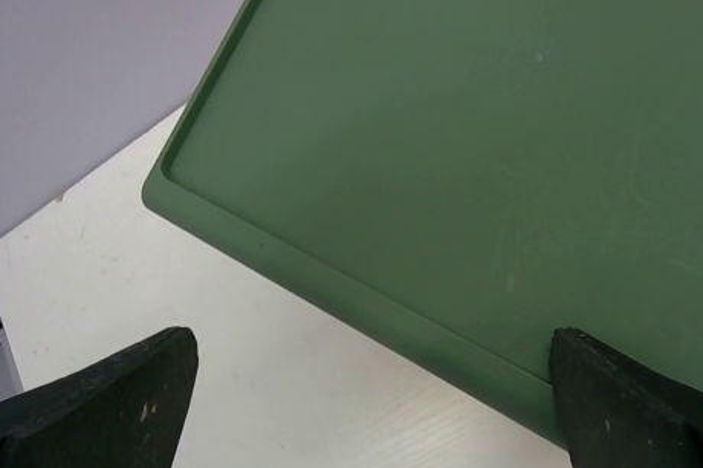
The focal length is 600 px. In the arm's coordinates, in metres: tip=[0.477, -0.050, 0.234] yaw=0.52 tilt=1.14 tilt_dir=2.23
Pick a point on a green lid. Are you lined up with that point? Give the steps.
Green lid: at (590, 130)
Going straight down, the gripper lands at: (394, 349)
Offset right in the picture ≈ 0.057 m
Offset up in the picture ≈ 0.057 m
Picture right, in the arm's axes = (cos(yaw), sin(yaw)) = (cos(0.52), sin(0.52)) = (0.868, 0.497)
Picture up, in the arm's axes = (-sin(yaw), cos(yaw)) = (-0.497, 0.868)
Move = offset right × picture right + offset up × picture up = 0.057 × (0.868, 0.497) + 0.057 × (-0.497, 0.868) = (0.021, 0.078) m
Goal = tip + move = (0.477, -0.050) + (0.021, 0.078) = (0.498, 0.028) m
Distance to move = √(0.021² + 0.078²) = 0.081 m
Lined up (within 0.02 m)? 0.081 ≥ 0.02, so no
